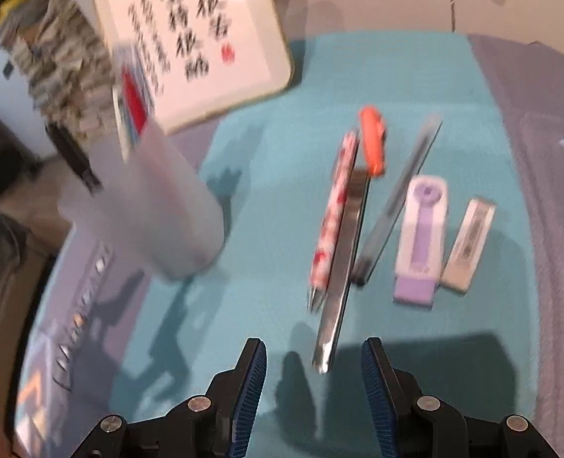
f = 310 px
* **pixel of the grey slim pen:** (402,192)
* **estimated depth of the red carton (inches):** can't see any red carton
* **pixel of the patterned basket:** patterned basket not visible
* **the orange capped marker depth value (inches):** 7.8
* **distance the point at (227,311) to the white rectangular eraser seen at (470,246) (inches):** 5.6
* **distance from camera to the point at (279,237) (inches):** 7.6
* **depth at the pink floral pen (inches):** 7.0
